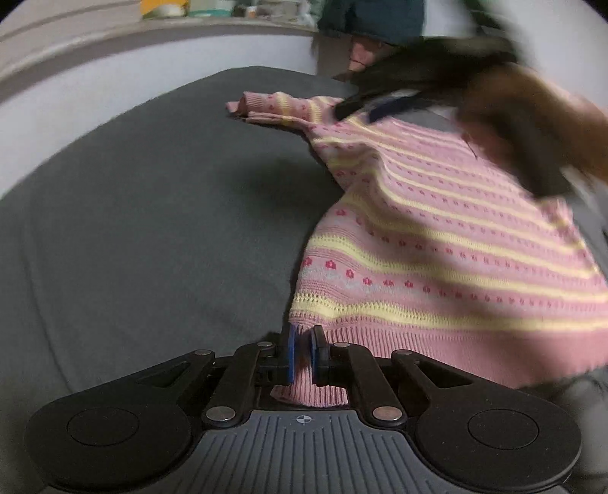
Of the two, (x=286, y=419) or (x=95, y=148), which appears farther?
(x=95, y=148)

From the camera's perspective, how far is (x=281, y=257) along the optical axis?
18.7 centimetres

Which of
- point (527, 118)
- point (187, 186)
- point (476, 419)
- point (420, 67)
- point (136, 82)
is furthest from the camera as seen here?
point (136, 82)

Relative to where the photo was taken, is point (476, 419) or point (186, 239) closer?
point (476, 419)

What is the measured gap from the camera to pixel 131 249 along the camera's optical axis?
16.4 cm

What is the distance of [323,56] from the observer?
4.414 ft

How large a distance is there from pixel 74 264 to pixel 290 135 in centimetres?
27.1

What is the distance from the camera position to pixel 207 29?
0.446 meters

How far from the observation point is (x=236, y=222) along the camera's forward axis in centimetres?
20.0

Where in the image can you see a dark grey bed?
(151, 227)

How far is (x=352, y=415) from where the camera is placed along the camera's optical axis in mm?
62

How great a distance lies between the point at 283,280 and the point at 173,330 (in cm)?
7.2

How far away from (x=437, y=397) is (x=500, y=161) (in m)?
0.193

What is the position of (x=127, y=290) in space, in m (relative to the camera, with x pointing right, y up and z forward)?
(-0.101, -0.014, 0.144)

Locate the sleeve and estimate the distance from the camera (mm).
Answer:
(277, 108), 369 mm

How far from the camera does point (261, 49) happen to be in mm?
711

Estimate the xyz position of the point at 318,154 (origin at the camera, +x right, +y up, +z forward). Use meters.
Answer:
(0.018, 0.122, 0.298)

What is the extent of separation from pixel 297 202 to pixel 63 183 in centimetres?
22.5

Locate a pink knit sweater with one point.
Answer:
(448,243)

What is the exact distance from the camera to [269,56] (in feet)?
2.585
